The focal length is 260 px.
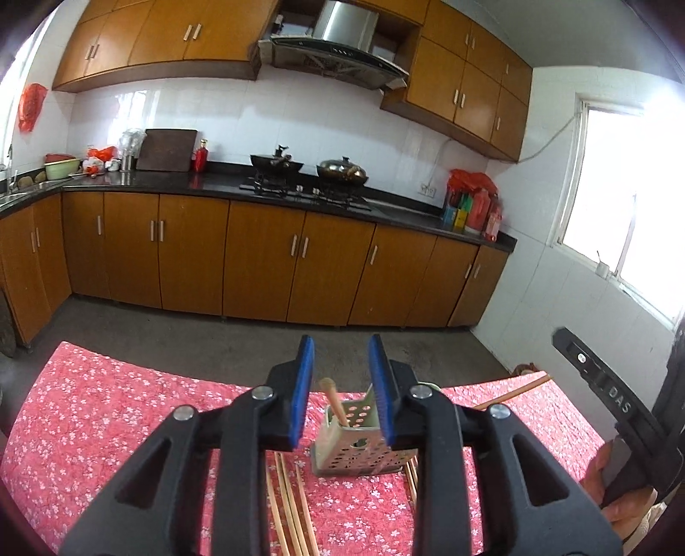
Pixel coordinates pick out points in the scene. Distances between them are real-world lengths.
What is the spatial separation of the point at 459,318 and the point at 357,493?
72.43 inches

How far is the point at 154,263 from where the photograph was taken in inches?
44.62

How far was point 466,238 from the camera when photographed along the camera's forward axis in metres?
1.55

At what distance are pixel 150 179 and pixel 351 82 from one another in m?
1.42

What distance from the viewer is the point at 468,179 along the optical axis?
1790 mm

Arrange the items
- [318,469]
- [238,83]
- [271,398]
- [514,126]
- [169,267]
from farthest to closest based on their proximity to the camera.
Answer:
[514,126] > [238,83] > [169,267] > [318,469] > [271,398]

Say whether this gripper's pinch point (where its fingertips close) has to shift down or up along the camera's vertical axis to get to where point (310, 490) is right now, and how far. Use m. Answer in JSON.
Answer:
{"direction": "down", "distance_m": 0.227}

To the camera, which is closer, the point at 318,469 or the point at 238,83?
the point at 318,469

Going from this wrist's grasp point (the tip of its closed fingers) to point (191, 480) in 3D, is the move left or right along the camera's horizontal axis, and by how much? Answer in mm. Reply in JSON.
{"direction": "left", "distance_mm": 39}

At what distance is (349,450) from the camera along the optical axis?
236mm

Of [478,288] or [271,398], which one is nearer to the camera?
[271,398]

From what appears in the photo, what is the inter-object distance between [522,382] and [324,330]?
48.60 inches

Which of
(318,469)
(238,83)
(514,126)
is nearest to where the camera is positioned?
(318,469)

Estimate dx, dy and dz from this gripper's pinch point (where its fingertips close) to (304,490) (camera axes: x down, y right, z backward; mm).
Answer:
(226, -46, -115)

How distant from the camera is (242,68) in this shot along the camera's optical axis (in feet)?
3.45

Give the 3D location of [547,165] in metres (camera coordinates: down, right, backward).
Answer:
(-0.835, 1.505, -1.348)

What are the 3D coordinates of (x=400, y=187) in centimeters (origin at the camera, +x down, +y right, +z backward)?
(-69.6, 44.9, -187.8)

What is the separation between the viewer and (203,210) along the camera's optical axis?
3.607 feet

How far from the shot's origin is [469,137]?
60.21 inches

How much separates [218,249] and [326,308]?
27.11 inches

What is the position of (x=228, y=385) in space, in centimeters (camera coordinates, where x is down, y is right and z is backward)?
(16.8, -17.8, -36.4)

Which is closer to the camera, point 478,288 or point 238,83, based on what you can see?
point 238,83

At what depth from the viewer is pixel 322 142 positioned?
63.04 inches

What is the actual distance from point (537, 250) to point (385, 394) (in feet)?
6.48

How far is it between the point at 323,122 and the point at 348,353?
148.7cm

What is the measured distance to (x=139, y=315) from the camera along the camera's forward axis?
120.1 cm

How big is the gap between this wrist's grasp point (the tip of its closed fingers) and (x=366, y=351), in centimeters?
144.6
